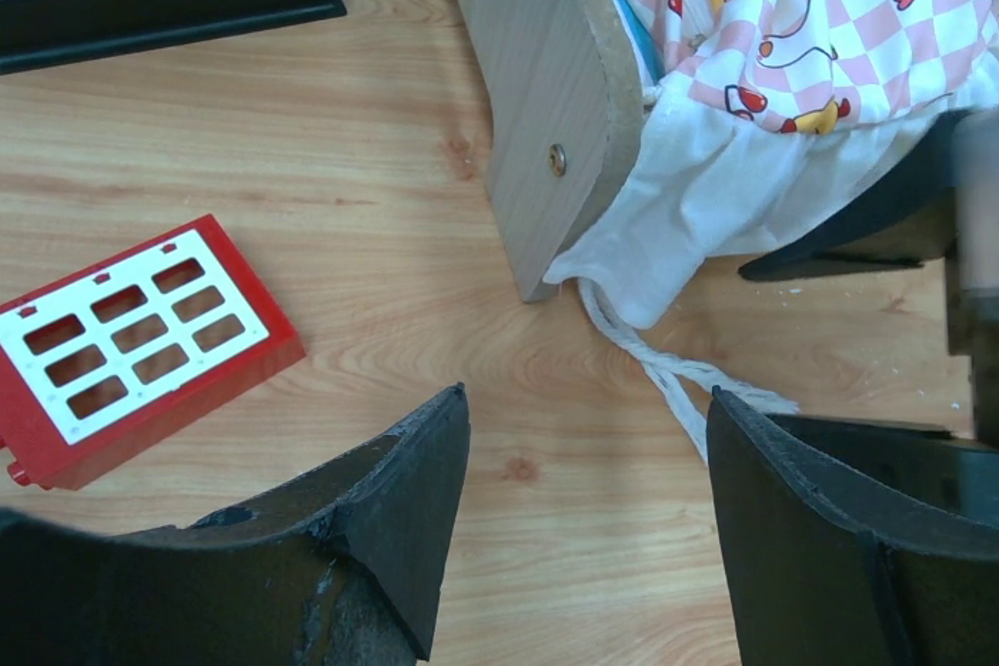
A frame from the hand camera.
- After exchanging the two side halves of this picture, would the right half contain the white grid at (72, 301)?
= yes
- Which way, right or left, would I slide the gripper in a photo edit to move it away from the white grid?
= right
